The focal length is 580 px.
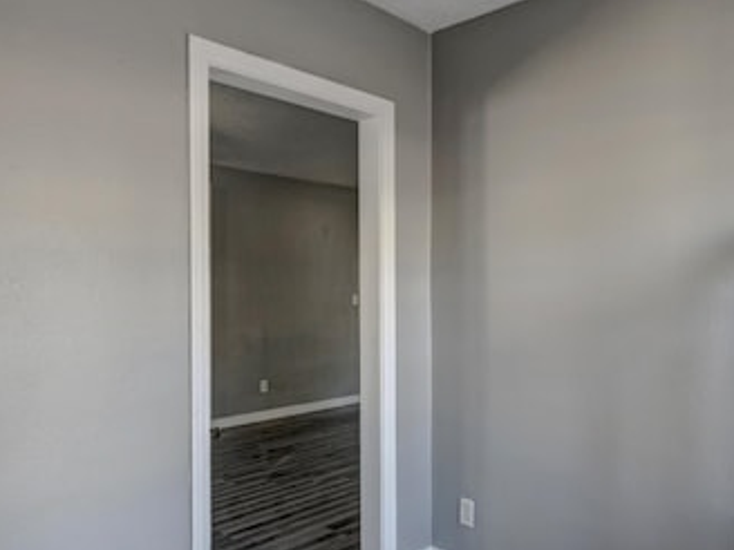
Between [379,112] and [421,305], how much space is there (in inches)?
35.0

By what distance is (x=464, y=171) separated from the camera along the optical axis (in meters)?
2.64

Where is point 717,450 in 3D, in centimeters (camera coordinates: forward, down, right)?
(179, 60, 119)

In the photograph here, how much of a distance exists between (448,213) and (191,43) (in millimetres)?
1248

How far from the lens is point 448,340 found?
2692 mm

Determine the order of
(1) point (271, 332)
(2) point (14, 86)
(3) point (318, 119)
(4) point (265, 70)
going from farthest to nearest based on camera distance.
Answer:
(1) point (271, 332) > (3) point (318, 119) > (4) point (265, 70) > (2) point (14, 86)

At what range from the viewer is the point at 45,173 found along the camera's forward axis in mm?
1791

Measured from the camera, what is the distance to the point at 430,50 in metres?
2.81

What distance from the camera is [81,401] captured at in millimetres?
1830

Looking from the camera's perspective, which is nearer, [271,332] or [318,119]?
[318,119]

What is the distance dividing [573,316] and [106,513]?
1716mm

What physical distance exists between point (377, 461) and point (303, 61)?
1.70 metres

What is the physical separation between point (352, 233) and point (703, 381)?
531cm

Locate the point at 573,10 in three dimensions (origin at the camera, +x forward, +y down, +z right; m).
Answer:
(2.24, -1.05, 0.83)

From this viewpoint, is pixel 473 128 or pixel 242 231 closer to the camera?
pixel 473 128

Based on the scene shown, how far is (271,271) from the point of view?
6289 millimetres

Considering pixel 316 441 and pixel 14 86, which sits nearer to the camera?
pixel 14 86

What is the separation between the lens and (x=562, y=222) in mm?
2256

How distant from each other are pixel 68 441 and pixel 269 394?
179 inches

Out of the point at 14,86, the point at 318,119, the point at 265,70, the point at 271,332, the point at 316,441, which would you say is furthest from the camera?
the point at 271,332

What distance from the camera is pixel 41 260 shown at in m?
1.78

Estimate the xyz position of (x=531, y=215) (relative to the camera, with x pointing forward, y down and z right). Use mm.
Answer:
(2366, -247, 702)

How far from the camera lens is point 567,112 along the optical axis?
2.25 m
